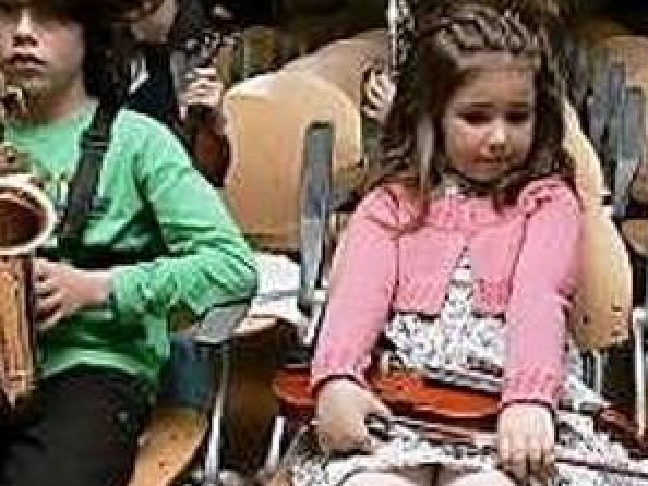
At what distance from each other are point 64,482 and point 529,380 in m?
0.60

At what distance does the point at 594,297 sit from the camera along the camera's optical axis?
2.34 m

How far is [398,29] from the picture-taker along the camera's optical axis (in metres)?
3.18

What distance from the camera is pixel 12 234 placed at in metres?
2.08

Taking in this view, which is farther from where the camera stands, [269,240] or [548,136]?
[269,240]

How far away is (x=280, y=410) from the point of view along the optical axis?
2.27 meters

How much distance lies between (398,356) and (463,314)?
0.35 feet

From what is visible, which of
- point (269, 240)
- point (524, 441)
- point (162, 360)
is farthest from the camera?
point (269, 240)

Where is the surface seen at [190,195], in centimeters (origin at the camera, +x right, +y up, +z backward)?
(-19, 7, -231)

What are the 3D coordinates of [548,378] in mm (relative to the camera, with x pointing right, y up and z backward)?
(288, -174, -2086)

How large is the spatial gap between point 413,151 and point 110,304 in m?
0.48

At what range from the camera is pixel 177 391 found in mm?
2559

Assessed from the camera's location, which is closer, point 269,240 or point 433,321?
point 433,321

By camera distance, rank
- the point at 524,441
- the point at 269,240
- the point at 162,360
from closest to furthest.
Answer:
the point at 524,441 < the point at 162,360 < the point at 269,240

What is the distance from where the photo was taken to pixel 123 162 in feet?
7.64

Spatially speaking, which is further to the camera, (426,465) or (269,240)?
(269,240)

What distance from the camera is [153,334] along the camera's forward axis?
234cm

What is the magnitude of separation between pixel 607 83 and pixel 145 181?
205 centimetres

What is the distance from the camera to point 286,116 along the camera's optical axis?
3.15 metres

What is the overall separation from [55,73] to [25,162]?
0.48 ft

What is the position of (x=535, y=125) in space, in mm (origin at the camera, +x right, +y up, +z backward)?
(301, 167, -2326)

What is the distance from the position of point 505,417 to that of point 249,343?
1348mm

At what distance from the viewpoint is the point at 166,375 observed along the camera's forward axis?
99.0 inches
